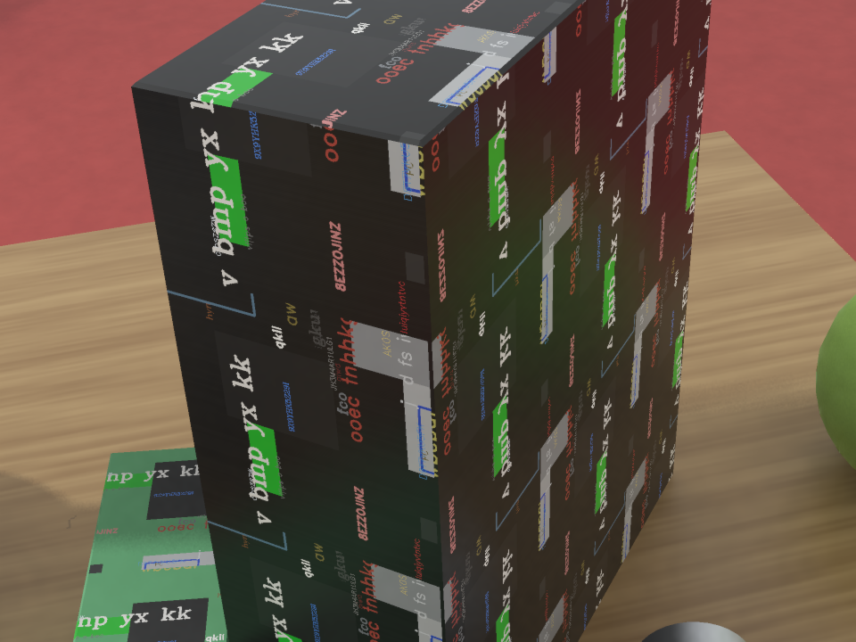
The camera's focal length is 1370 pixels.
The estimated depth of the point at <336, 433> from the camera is 28 centimetres.
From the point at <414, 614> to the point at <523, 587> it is 5 centimetres.
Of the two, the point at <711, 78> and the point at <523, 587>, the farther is the point at <711, 78>.
